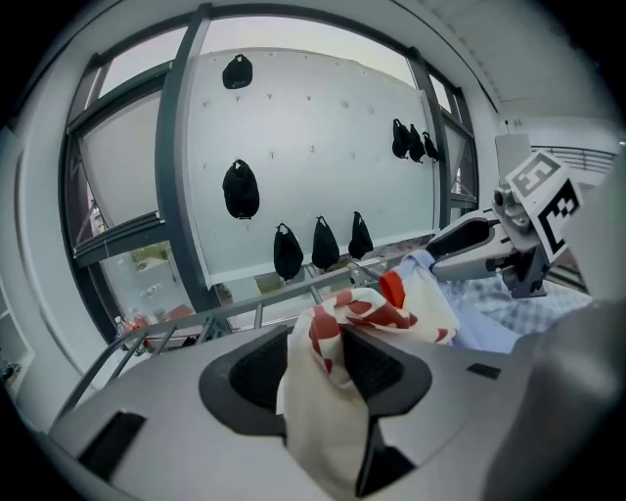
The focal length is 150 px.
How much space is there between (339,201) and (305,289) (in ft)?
1.860

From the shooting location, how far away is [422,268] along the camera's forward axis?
0.544 ft

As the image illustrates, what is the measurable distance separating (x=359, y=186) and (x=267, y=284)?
2.335 feet

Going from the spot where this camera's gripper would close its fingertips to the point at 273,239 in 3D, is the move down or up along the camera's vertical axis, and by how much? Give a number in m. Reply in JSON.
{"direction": "up", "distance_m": 0.110}

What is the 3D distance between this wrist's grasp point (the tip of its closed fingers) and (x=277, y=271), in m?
0.599

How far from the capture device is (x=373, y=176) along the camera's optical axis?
746 mm

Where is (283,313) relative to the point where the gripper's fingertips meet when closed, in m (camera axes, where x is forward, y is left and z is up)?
(0.689, 0.194, -0.302)

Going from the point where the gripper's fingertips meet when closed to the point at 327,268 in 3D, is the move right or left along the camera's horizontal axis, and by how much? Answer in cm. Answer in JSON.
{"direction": "right", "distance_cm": 5.3}

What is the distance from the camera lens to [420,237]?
3.571 feet

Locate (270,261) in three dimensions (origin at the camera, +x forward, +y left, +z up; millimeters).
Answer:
(691, 217, -50)

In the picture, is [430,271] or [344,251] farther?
[344,251]

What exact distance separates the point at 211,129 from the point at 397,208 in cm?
108.3

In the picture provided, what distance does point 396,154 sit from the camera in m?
0.751

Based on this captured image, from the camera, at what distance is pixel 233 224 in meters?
0.596

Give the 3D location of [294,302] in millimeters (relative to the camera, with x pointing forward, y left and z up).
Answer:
(879, 128, -317)

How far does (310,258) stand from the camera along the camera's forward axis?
2.466ft

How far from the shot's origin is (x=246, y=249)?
64.2 centimetres

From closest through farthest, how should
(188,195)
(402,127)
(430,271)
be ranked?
(430,271) < (188,195) < (402,127)

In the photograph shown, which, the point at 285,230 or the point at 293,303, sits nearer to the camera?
the point at 285,230

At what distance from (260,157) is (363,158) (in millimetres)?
523

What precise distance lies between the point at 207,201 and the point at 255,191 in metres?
0.219

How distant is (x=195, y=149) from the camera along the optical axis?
0.453 metres

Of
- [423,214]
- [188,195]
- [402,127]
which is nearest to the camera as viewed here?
[188,195]

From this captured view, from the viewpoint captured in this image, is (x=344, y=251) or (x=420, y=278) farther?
(x=344, y=251)

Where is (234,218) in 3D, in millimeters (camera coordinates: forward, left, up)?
(591, 355, 143)

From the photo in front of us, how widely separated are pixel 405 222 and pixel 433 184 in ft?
1.492

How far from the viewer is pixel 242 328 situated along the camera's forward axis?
69.1cm
